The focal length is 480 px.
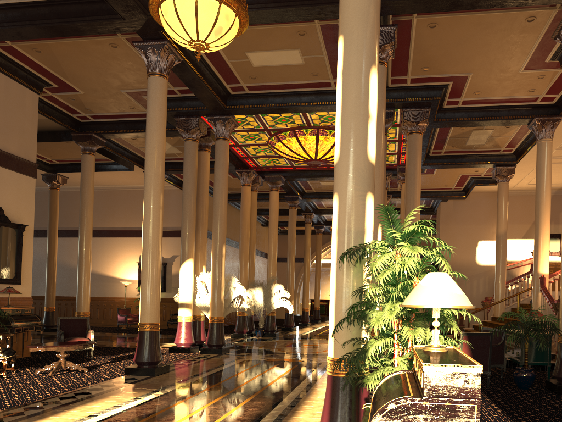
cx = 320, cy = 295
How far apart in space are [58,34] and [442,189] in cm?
1567

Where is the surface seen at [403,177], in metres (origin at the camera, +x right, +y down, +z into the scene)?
(2.78, -3.97, 16.02)

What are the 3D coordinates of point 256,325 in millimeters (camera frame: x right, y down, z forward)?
(-3237, 1517, 25074)

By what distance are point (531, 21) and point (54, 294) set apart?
17.3 metres

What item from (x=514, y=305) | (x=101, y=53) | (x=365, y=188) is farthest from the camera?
(x=514, y=305)

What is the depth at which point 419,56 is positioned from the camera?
937 centimetres

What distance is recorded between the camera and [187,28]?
556 cm

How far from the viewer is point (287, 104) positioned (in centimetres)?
1118

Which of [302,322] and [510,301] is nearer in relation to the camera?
[510,301]

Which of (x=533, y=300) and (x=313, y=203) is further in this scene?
(x=313, y=203)

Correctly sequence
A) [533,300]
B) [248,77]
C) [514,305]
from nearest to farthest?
[248,77], [533,300], [514,305]

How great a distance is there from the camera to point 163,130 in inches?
339

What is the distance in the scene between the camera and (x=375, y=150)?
400cm

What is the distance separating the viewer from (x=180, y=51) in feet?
29.2

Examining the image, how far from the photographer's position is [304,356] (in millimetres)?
11692

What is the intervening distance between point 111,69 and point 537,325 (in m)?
9.87

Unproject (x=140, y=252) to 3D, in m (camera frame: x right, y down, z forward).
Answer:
(-7.94, -1.93, 21.17)

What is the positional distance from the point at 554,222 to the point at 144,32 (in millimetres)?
18280

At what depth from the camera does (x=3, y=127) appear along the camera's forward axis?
387 inches

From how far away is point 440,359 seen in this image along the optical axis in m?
2.30

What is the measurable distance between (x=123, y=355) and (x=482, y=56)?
9.98m

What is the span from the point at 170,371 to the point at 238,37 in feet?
20.7
